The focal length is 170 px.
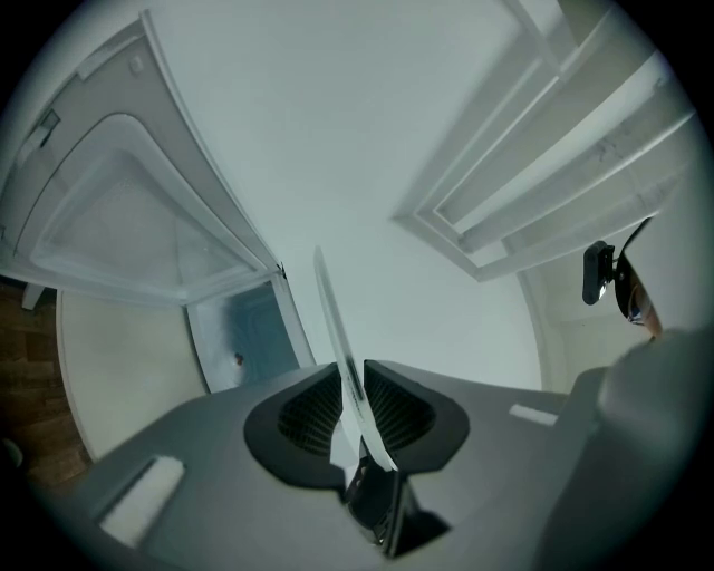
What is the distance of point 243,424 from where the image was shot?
4.5 cm

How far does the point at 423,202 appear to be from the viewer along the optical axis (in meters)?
0.789

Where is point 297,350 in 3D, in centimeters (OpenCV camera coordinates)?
(-11.0, 12.6, 29.7)

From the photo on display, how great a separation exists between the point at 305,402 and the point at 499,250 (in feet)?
4.763

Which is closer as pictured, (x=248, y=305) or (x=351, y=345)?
(x=248, y=305)

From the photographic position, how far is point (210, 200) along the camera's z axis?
9.5 cm

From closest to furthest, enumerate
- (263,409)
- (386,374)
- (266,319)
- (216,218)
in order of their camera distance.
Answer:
(263,409) → (386,374) → (216,218) → (266,319)

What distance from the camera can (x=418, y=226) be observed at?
858mm

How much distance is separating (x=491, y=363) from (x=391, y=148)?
1171 millimetres

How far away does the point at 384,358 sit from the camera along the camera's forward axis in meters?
0.673

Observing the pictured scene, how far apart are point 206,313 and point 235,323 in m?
0.135

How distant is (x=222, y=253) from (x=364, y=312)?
0.575 meters

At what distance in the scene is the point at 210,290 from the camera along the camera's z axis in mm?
256

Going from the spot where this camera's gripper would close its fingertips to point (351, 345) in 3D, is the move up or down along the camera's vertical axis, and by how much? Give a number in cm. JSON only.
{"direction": "down", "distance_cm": 19.3}

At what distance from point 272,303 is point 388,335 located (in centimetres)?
47.6

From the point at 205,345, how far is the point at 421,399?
1.279ft

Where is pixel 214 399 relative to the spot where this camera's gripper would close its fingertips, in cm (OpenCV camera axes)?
(-7.3, 0.0, -5.5)

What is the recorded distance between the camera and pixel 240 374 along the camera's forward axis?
0.346 metres

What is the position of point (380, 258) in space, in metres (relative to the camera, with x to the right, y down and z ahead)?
(0.117, -0.120, 0.767)

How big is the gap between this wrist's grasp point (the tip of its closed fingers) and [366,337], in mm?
591

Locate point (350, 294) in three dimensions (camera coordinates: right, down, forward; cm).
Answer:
(-2.0, 4.5, 70.0)

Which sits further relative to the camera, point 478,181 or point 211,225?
point 478,181

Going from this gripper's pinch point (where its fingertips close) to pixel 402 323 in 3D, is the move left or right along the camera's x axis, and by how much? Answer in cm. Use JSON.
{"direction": "right", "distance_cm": 19.8}

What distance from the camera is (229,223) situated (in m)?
0.131

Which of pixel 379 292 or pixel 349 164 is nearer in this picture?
pixel 349 164

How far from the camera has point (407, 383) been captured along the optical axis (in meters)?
0.077

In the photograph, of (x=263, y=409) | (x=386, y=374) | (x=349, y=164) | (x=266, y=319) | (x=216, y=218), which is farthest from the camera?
(x=266, y=319)
